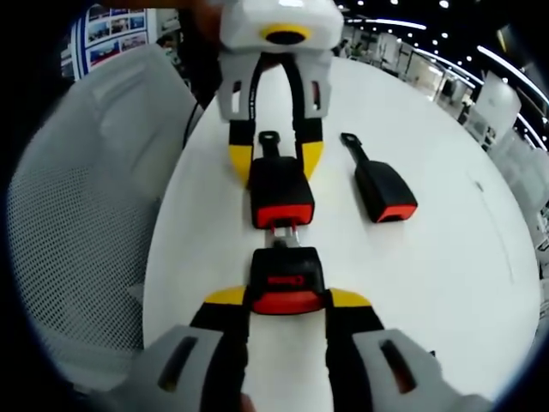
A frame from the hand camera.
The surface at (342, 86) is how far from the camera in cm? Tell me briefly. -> It's roughly 43.5 cm from the lens.
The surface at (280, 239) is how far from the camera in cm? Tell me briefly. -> It's roughly 13.9 cm from the lens.
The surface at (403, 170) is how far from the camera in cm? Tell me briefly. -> It's roughly 21.6 cm from the lens.
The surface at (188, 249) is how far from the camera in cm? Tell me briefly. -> It's roughly 14.2 cm from the lens.
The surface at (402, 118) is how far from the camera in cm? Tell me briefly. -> It's roughly 34.0 cm from the lens.
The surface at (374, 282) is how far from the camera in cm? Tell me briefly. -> It's roughly 13.0 cm from the lens.
